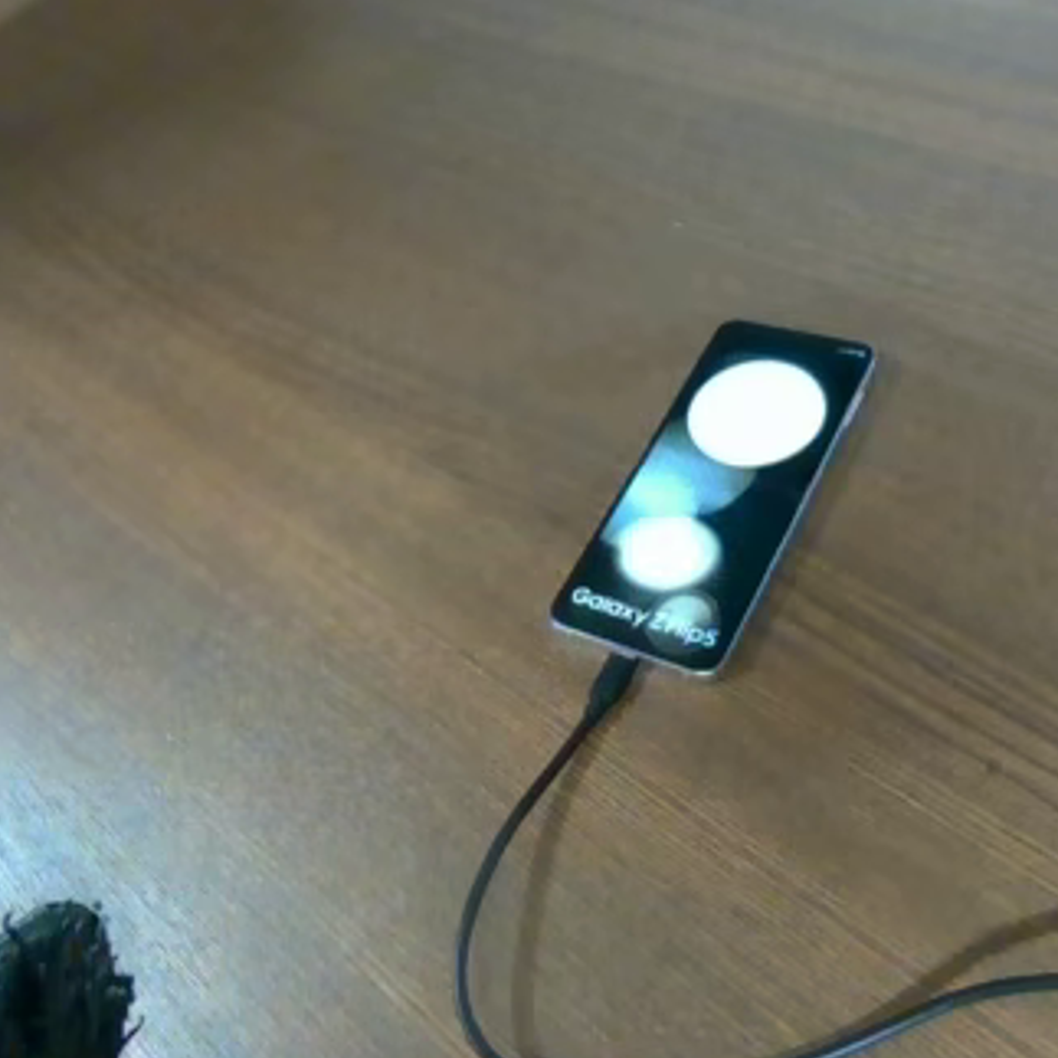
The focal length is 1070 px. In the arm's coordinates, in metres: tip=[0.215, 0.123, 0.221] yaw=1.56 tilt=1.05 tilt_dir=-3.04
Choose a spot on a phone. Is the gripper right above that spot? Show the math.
Phone: at (686, 548)
Going straight down, the gripper lands: below the picture
Offset right in the picture ~ -0.024 m
Offset up in the picture ~ 0.217 m
Picture right, in the arm's axes = (cos(yaw), sin(yaw)) = (cos(1.56), sin(1.56)) = (0.011, 1.000)
Picture up, in the arm's axes = (-sin(yaw), cos(yaw)) = (-1.000, 0.011)
Move = offset right * picture right + offset up * picture up = -0.024 * (0.011, 1.000) + 0.217 * (-1.000, 0.011) = (-0.217, -0.022) m
Target = tip + move = (0.215, 0.123) + (-0.217, -0.022) = (-0.002, 0.101) m
Distance to move = sqrt((-0.217)**2 + (-0.022)**2) = 0.218 m
Lined up (within 0.02 m)? 0.218 >= 0.02, so no
